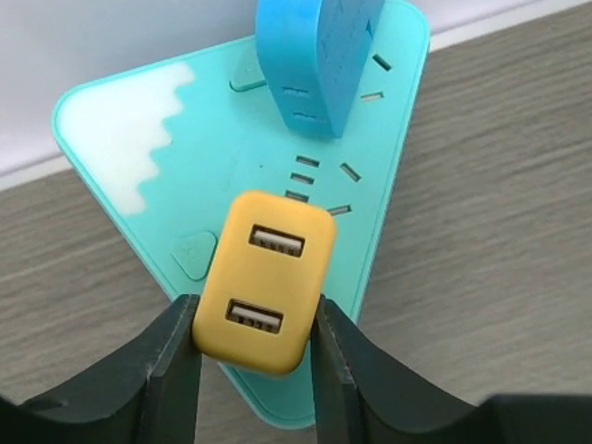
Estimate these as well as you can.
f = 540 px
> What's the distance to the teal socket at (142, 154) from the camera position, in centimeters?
16.2cm, roughly.
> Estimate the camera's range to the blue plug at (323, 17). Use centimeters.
13.5cm or so.
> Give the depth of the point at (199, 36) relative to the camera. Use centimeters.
Depth: 20.1cm.
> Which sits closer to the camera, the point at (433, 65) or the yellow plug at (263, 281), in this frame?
The yellow plug at (263, 281) is in front.
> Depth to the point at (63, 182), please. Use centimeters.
The depth is 22.4cm.
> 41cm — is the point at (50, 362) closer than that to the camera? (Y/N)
Y
